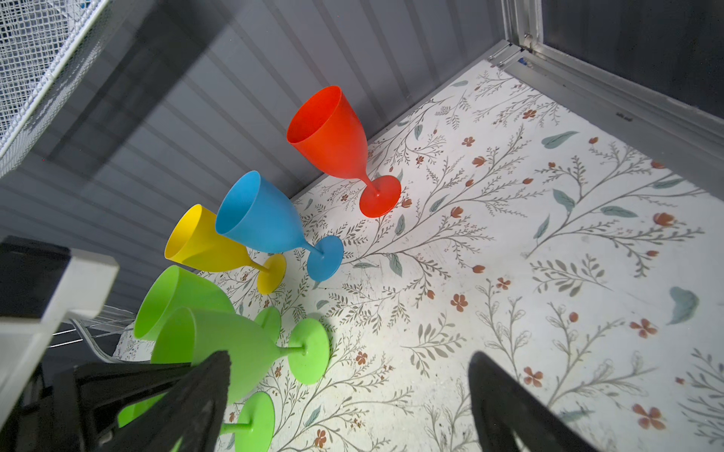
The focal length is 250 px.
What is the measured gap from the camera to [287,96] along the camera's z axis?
448 millimetres

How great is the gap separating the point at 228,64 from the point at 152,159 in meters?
0.235

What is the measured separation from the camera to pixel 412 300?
0.299 m

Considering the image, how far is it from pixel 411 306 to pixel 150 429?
0.270 metres

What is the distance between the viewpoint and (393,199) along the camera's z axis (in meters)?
0.387

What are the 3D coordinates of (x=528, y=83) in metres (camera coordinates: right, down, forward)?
(0.251, -0.178, 0.353)

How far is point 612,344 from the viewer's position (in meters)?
0.193

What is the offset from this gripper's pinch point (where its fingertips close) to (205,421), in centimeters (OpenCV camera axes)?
(-4.3, 0.8, -1.6)

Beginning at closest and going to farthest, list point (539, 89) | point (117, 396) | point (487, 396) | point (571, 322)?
point (487, 396) < point (117, 396) < point (571, 322) < point (539, 89)

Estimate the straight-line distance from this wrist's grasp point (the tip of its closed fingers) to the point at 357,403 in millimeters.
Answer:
231

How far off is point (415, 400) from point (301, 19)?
0.483 m

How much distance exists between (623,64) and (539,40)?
0.146 metres

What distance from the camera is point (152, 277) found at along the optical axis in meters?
0.708

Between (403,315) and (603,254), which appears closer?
(603,254)

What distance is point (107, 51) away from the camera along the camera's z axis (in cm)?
36.2

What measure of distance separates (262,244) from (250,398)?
0.223 m

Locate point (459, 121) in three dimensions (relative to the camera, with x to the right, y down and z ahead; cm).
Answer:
(16.9, -14.2, 38.8)

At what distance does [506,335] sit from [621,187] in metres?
0.167

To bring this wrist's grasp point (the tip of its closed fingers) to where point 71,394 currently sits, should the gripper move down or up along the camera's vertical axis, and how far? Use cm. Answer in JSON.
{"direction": "down", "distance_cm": 4.2}

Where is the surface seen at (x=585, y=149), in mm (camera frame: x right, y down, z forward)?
(251, -70, 267)

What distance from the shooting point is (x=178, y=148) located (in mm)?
475

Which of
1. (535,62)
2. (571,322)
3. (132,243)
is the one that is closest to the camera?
(571,322)

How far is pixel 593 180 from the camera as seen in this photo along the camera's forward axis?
250mm

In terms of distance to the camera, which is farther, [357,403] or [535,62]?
[535,62]

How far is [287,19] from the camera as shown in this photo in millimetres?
374

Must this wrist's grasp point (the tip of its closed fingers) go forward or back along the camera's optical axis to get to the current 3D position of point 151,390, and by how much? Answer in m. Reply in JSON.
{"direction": "forward", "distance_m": 0.072}

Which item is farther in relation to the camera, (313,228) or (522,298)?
(313,228)
